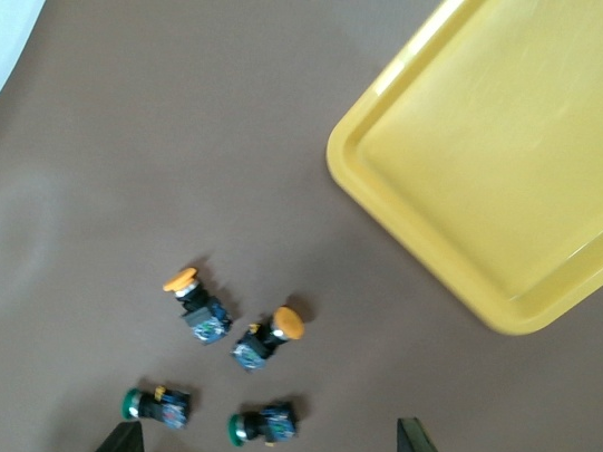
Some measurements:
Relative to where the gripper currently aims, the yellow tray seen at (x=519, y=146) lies 20.4 cm to the right and 14.1 cm up.
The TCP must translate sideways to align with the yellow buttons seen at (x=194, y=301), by 9.7 cm to the left.
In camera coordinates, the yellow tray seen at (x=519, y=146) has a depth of 37.1 cm.
